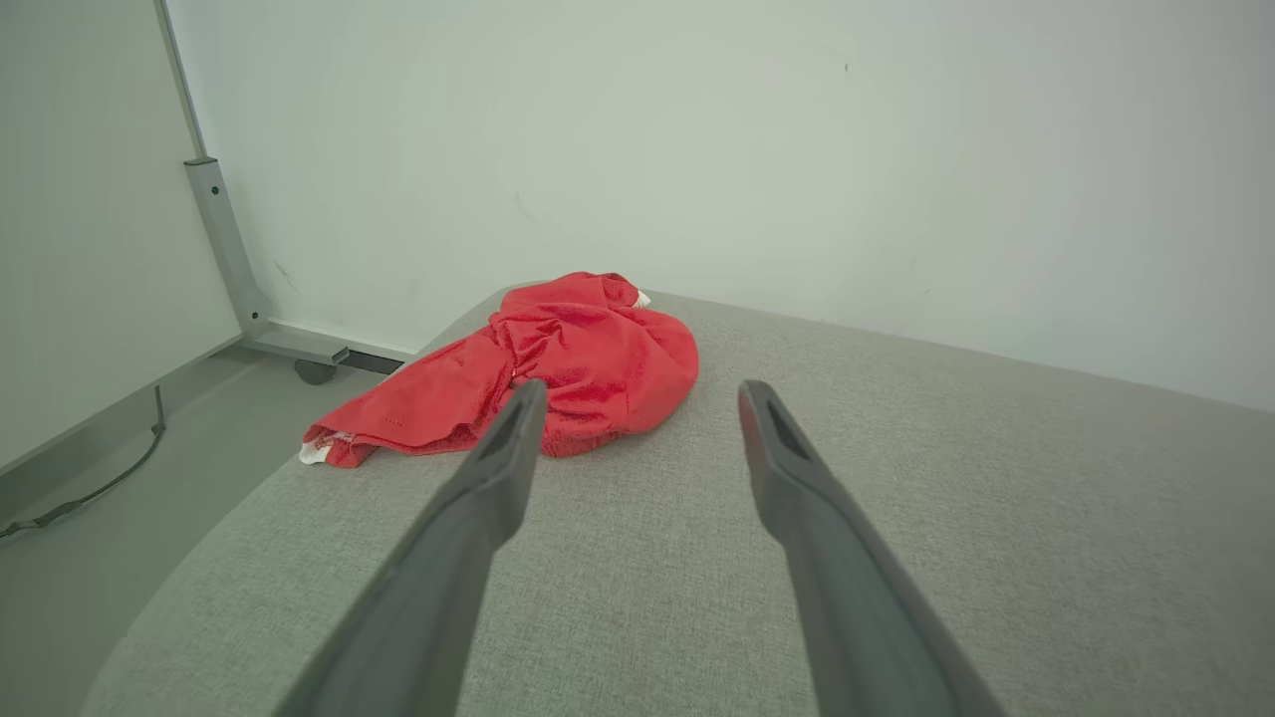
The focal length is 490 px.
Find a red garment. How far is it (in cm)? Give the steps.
Pixel: (569, 337)
Edge pixels: (304, 437), (689, 332)
Apparent span = sqrt((689 - 304)^2 + (437 - 332)^2) = 399 px
Physical span: about 26.2 cm
Depth = focal length * physical span / apparent span = 490 * 26.2 / 399 = 32.2 cm
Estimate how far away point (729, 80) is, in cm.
56.5
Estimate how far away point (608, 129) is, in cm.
62.2
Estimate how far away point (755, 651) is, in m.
0.210
